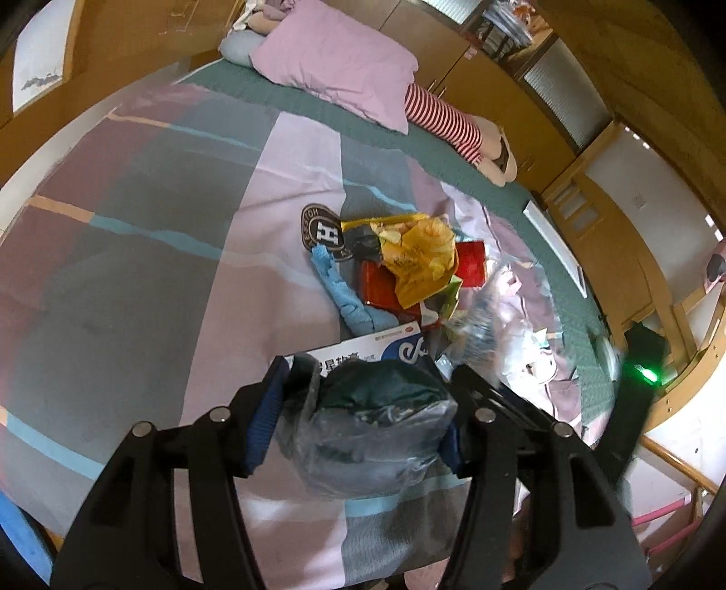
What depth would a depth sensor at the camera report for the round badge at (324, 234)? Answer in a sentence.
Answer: It's about 12.5 inches away.
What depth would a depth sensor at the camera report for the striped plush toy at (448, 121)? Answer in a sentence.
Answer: It's about 33.8 inches away.
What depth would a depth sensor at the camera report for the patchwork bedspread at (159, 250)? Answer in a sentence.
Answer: It's about 8.1 inches away.
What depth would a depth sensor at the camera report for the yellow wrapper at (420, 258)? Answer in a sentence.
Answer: It's about 11.3 inches away.
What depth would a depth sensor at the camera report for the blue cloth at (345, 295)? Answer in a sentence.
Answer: It's about 10.2 inches away.
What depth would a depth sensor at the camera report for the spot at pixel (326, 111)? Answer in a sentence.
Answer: It's about 21.7 inches away.
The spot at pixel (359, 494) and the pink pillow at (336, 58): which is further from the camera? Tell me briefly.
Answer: Looks like the pink pillow at (336, 58).
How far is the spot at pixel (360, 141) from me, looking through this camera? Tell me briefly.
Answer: Depth: 20.7 inches.
